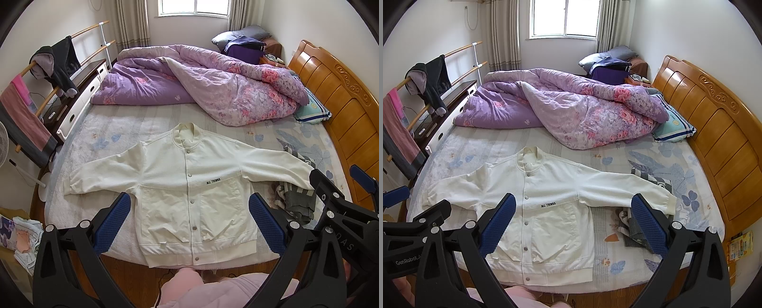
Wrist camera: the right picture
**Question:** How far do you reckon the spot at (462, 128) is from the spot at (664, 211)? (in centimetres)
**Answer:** Just about 139.8 centimetres.

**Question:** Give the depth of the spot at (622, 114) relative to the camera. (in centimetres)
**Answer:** Depth: 84.9 centimetres.

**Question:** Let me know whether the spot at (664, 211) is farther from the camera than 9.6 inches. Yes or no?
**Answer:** yes

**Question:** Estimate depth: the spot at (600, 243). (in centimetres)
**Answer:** 50.8 centimetres, roughly.

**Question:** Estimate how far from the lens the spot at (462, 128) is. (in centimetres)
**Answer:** 90.6 centimetres.

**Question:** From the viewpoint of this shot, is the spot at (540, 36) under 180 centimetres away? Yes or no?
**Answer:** no

